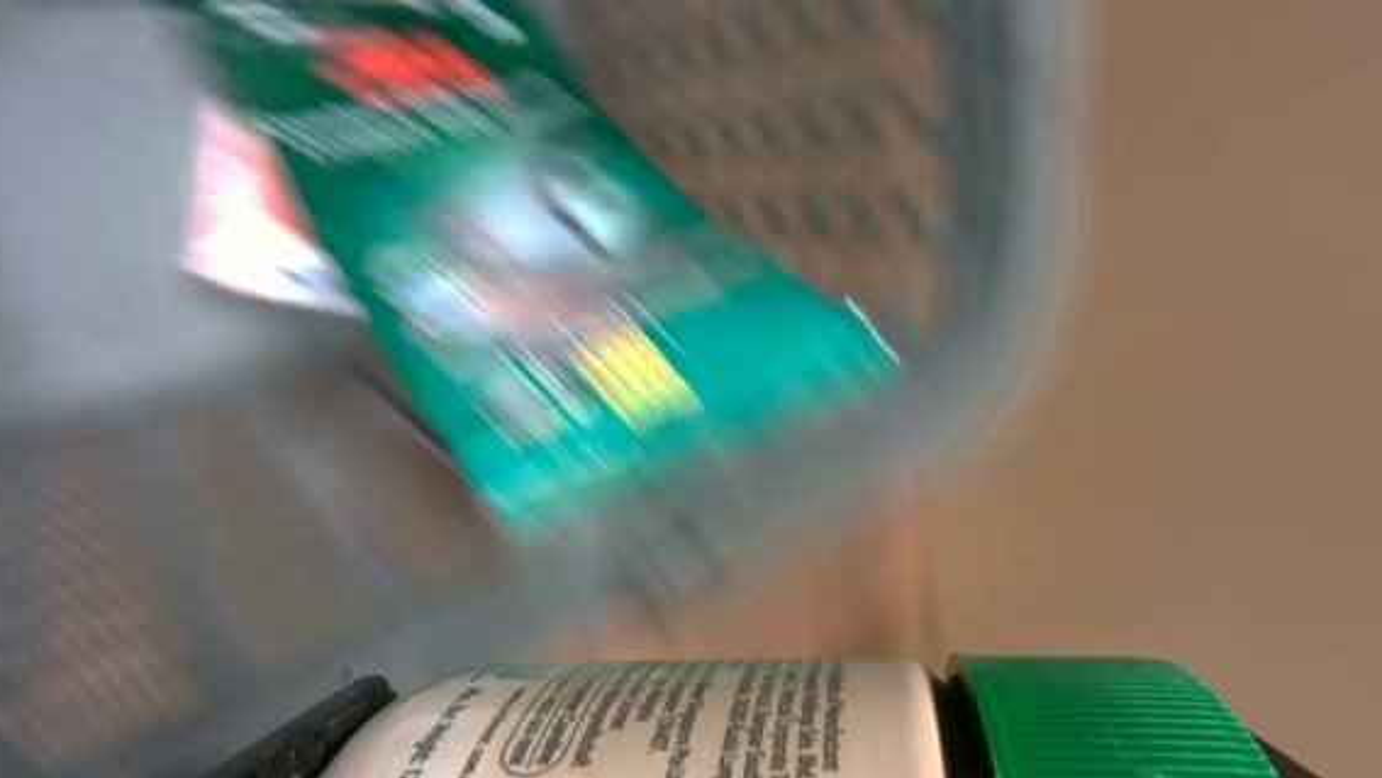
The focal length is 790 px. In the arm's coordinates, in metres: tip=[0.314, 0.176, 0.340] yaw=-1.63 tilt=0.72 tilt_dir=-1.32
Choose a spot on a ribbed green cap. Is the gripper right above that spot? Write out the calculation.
Ribbed green cap: at (1144, 776)
Going straight down, the gripper lands at: (283, 365)
Gap right in the image ≈ 0.006 m
Gap up in the image ≈ 0.013 m (as if seen from straight overhead; perspective puts the point's pixel below the landing spot)
Image right, in the arm's axes = (cos(yaw), sin(yaw)) = (cos(-1.63), sin(-1.63)) = (-0.059, -0.998)
Image up, in the arm's axes = (-sin(yaw), cos(yaw)) = (0.998, -0.059)
Move = gap right × image right + gap up × image up = 0.006 × (-0.059, -0.998) + 0.013 × (0.998, -0.059) = (0.013, -0.007) m
Goal = tip + move = (0.314, 0.176) + (0.013, -0.007) = (0.327, 0.169) m
Length of the move = √(0.013² + (-0.007)²) = 0.015 m
Lined up (within 0.02 m)? 0.015 < 0.02, so yes
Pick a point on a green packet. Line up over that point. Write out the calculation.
Green packet: at (547, 293)
Going straight down, the gripper lands at: (283, 365)
Gap right in the image ≈ 0.055 m
Gap up in the image ≈ 0.036 m
Image right, in the arm's axes = (cos(yaw), sin(yaw)) = (cos(-1.63), sin(-1.63)) = (-0.059, -0.998)
Image up, in the arm's axes = (-sin(yaw), cos(yaw)) = (0.998, -0.059)
Move = gap right × image right + gap up × image up = 0.055 × (-0.059, -0.998) + 0.036 × (0.998, -0.059) = (0.033, -0.057) m
Goal = tip + move = (0.314, 0.176) + (0.033, -0.057) = (0.347, 0.119) m
Length of the move = √(0.033² + (-0.057)²) = 0.066 m
Lined up already (within 0.02 m)? 0.066 ≥ 0.02, so no
